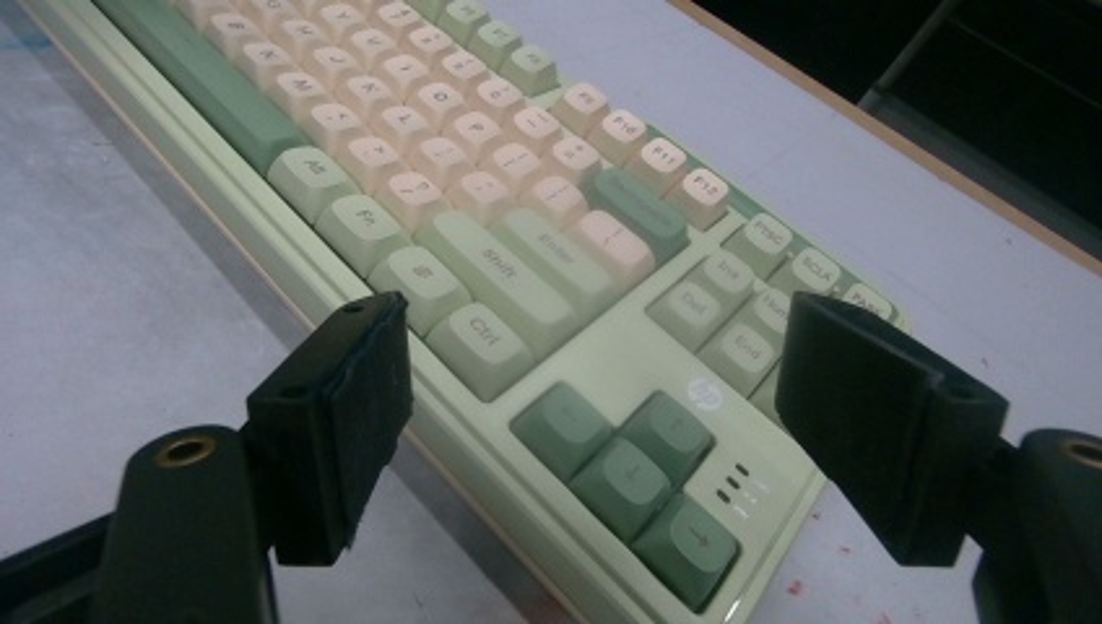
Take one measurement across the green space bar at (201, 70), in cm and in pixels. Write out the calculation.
Physical span ≈ 1.8 cm
Opposite edges: (179, 93), (219, 53)
Apparent span = sqrt((219 - 179)^2 + (93 - 53)^2) = 57 px
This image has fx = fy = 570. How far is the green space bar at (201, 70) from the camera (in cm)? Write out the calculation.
Distance = focal length * physical span / apparent span = 570 * 1.8 / 57 = 18.0 cm
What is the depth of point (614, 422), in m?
0.141
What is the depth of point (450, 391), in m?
0.134
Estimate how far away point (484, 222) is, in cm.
16.7
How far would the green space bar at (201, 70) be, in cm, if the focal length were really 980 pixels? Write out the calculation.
Distance = focal length * physical span / apparent span = 980 * 1.8 / 57 = 30.9 cm
